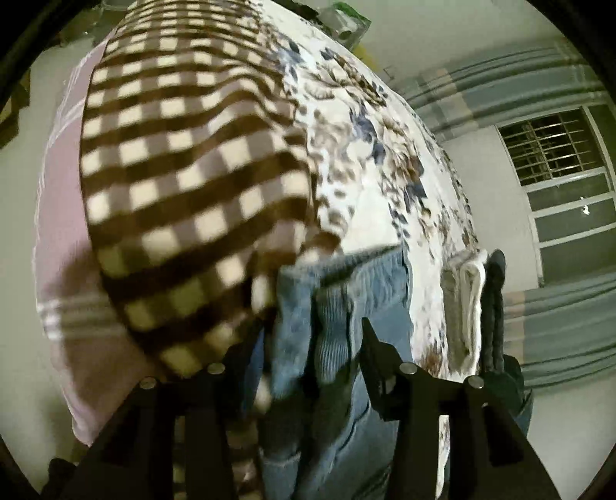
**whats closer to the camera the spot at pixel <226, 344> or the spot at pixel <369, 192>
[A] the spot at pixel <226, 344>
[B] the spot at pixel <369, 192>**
[A]

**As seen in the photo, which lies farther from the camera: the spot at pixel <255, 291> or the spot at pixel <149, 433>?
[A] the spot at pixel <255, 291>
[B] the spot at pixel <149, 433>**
[A]

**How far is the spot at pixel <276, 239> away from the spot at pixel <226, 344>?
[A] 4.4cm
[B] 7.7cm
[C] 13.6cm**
[B]

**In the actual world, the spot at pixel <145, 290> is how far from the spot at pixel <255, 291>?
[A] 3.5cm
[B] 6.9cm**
[B]

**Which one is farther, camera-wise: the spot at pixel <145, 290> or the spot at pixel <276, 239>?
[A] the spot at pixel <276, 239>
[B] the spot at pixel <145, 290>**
[A]

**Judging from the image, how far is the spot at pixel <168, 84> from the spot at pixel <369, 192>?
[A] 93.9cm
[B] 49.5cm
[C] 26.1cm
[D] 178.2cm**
[C]

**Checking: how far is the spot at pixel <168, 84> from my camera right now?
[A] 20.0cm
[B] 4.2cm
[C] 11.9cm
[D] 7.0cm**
[C]

